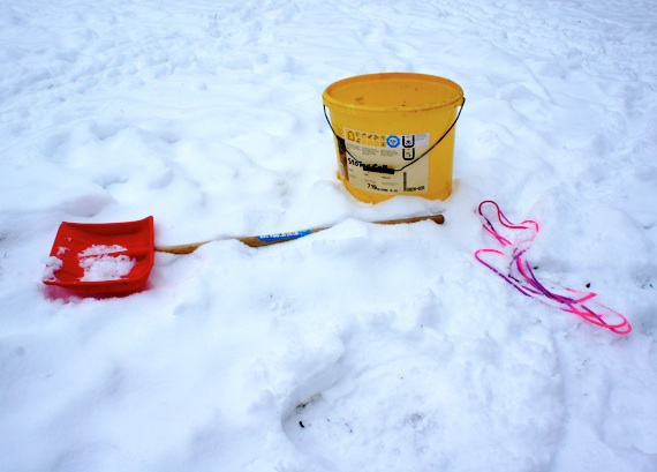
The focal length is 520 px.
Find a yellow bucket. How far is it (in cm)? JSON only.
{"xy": [394, 134], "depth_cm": 122.3}
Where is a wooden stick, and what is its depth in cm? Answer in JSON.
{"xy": [291, 236], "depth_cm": 123.4}
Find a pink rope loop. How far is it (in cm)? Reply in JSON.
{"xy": [529, 278], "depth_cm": 117.2}
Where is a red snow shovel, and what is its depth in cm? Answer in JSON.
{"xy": [133, 253], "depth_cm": 119.7}
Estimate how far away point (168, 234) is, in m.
1.275
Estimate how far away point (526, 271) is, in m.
1.192
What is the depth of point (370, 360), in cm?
101.2
